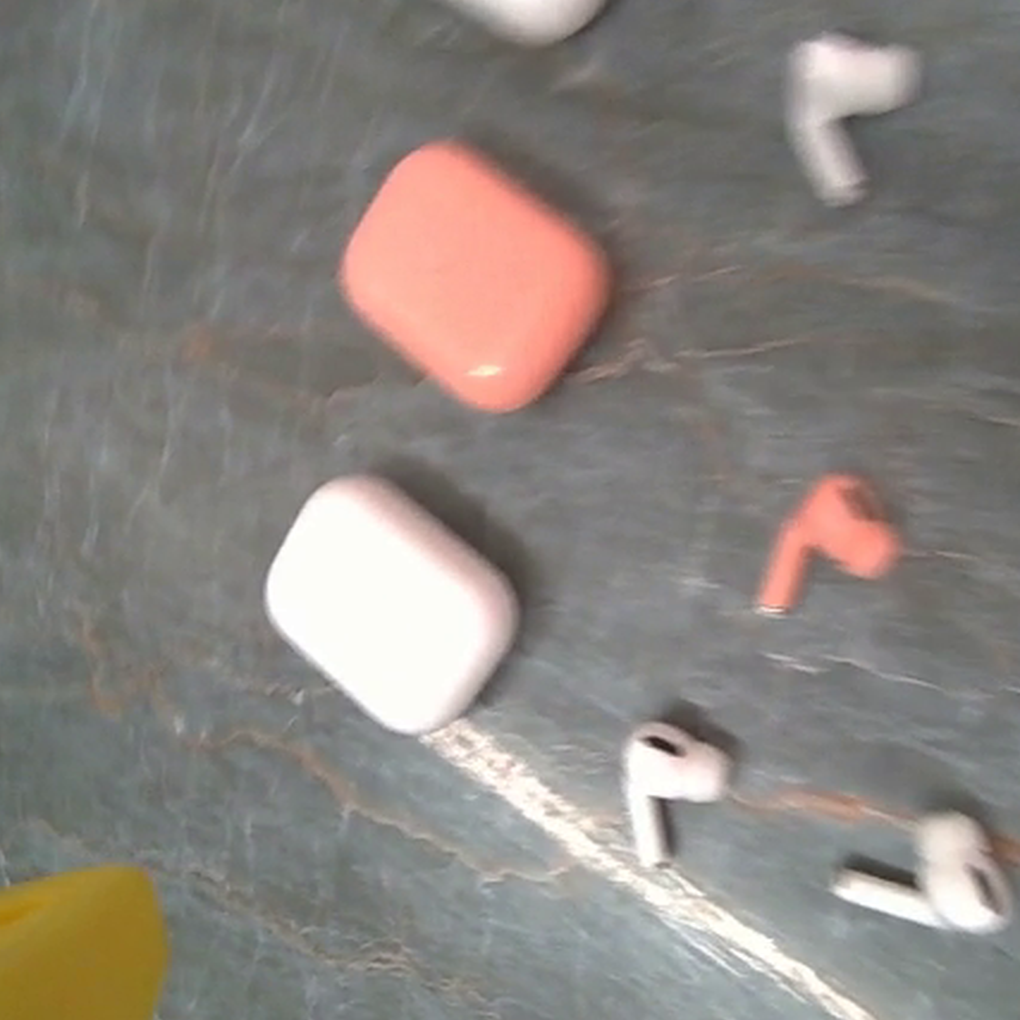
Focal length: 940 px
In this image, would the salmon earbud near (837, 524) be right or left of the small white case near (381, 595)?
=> Right
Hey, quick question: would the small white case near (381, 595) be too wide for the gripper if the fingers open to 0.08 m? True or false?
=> False
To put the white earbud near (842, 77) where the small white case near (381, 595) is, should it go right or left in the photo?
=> Left
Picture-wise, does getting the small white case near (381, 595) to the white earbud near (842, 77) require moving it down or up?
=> Up
